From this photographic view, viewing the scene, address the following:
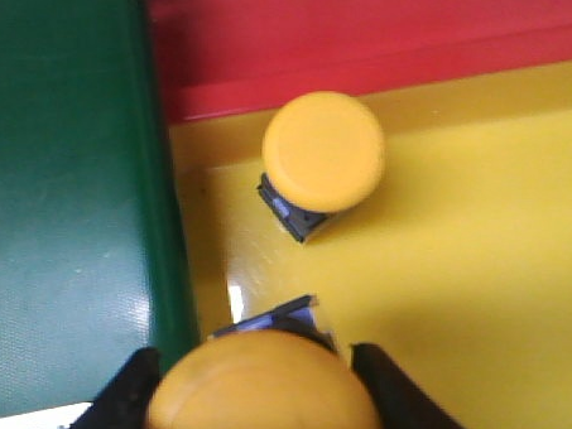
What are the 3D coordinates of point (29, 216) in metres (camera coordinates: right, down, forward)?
(-0.081, 0.001, 0.195)

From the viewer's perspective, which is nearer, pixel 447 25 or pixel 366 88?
pixel 366 88

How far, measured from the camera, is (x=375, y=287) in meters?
0.257

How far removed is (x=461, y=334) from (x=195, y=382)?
0.185m

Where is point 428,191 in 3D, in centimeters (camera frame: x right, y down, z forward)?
(6.0, -1.0, 26.6)

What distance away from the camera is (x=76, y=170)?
19.7cm

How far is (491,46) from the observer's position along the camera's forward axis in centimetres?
24.7

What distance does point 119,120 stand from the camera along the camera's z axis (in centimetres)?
20.0

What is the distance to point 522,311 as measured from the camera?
0.841 feet

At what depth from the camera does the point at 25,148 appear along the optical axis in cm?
19.8

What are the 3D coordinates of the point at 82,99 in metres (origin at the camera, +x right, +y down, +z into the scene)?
(-0.066, -0.038, 0.201)

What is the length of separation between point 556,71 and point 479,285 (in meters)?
0.089

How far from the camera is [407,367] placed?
0.252 m

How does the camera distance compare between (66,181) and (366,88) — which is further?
(366,88)

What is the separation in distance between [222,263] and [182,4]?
0.387 feet

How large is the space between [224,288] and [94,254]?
7.3 cm

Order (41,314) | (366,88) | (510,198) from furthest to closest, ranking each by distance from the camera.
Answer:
(510,198), (366,88), (41,314)

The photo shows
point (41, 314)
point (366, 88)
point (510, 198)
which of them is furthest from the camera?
point (510, 198)

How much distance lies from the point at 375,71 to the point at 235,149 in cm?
6.4

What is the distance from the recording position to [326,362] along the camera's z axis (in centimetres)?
9.6

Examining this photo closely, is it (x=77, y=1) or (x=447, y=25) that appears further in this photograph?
(x=447, y=25)

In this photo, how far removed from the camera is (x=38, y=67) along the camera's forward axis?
20.3 cm

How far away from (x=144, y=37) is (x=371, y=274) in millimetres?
128
